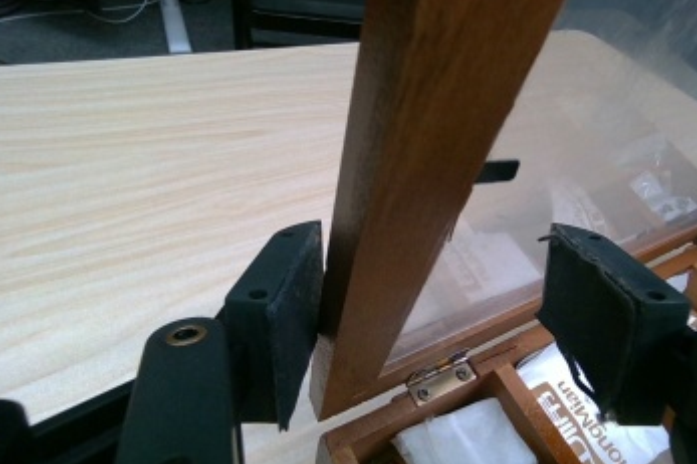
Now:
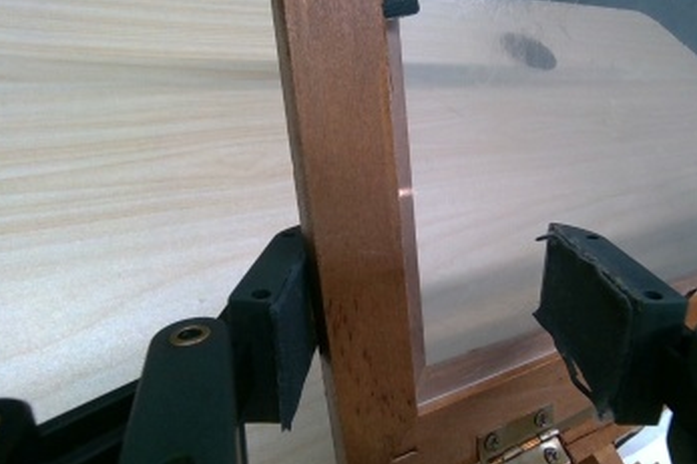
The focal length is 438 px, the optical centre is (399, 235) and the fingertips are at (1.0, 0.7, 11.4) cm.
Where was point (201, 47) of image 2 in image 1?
[196, 119]
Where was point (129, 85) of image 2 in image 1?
[141, 157]
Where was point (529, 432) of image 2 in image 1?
[445, 360]
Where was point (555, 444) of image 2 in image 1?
[464, 366]
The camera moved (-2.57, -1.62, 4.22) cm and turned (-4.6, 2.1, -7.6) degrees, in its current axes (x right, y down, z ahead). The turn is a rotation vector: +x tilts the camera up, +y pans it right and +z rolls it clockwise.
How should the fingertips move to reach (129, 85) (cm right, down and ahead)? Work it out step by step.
In image 1: (141, 157)
Lens distortion: small
Corrected for the turn = (141, 157) rotated by (4.6, -2.1, 7.6) degrees = (129, 82)
Shift in y = 82 - 85 = -3 px, too small to triangulate
Depth ≈ 20.4 cm
Right of the camera ≈ -12.7 cm
Down from the camera ≈ -7.1 cm
From the fingertips = (right, down, depth) - fingertips = (-12.7, -7.1, 20.4) - (1.0, 0.7, 11.4) = (-13.7, -7.8, 9.0) cm
Between the fingers? no
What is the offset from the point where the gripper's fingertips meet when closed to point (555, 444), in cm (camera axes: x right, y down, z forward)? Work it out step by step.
In image 1: (464, 366)
Lens distortion: small
Corrected for the turn = (464, 366) rotated by (4.6, -2.1, 7.6) degrees = (431, 334)
Shift in x = 431 - 555 = -124 px
Pixels from centre = 431 - 399 = 32 px
Depth = (focal length * move right - pixels from centre * move ahead) / shift = (438 * (-2.57) - 32 * 4.22) / (-124) = (-1125.66 - 135.04) / (-124) = -1260.7 / (-124) = 10.2 cm
Right of the camera = (x - centre x) * depth / focal length = (555 - 399) * 10.2 / 438 = 3.6 cm
Down from the camera = (y - centre y) * depth / focal length = (444 - 235) * 10.2 / 438 = 4.9 cm
From the fingertips = (right, down, depth) - fingertips = (3.6, 4.9, 10.2) - (1.0, 0.7, 11.4) = (2.6, 4.2, -1.2) cm
Between the fingers? no
